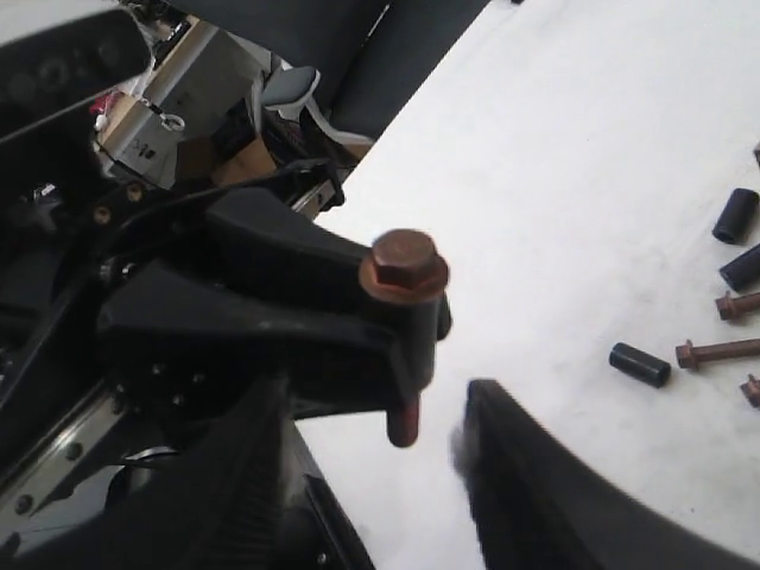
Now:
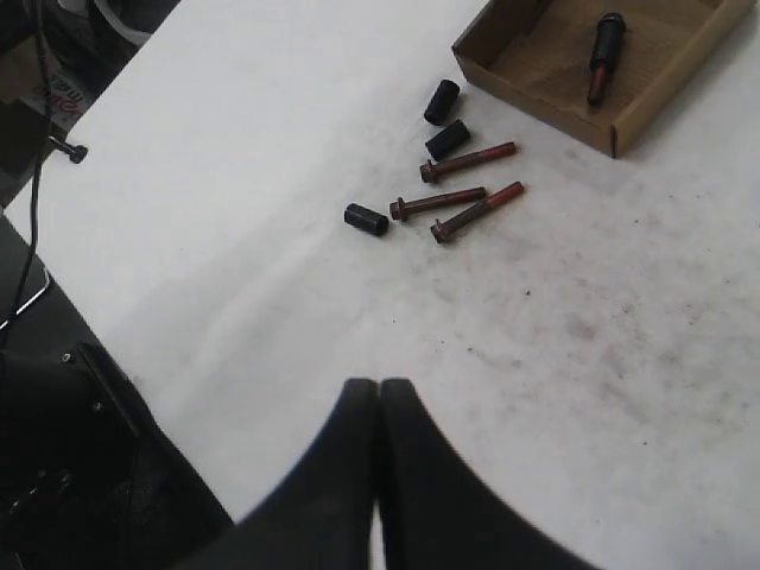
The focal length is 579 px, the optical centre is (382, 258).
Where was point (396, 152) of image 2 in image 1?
[672, 277]
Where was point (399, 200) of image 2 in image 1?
[688, 343]
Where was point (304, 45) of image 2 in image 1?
[537, 150]
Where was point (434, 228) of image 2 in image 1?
[746, 387]
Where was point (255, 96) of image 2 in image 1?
[483, 207]
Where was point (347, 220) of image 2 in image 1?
[613, 363]
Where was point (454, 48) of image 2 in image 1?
[755, 151]
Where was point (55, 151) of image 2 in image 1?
hidden
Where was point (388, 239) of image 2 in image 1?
[673, 391]
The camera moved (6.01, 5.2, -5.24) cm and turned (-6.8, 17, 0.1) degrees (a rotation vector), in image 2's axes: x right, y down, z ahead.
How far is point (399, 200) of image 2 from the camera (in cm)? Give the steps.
Same point in image 1: (688, 343)
Lens distortion: small
With the camera's turn undone = (688, 343) rotated by (6.8, -17, -0.1) degrees = (491, 268)
Parallax in x = 491 - 399 = 92 px
Pixels from centre = 491 - 382 = 109 px
Depth = (focal length * move right - pixels from centre * move ahead) / parallax = (579 * 6.01 - 109 * (-5.24)) / 92 = (3479.79 - (-571.16)) / 92 = 4050.95 / 92 = 44.0 cm
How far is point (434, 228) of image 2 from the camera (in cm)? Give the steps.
Same point in image 1: (746, 387)
Lens distortion: small
With the camera's turn undone = (746, 387) rotated by (6.8, -17, -0.1) degrees = (535, 304)
Parallax in x = 535 - 434 = 101 px
Pixels from centre = 535 - 382 = 153 px
Depth = (focal length * move right - pixels from centre * move ahead) / parallax = (579 * 6.01 - 153 * (-5.24)) / 101 = (3479.79 - (-801.72)) / 101 = 4281.51 / 101 = 42.4 cm
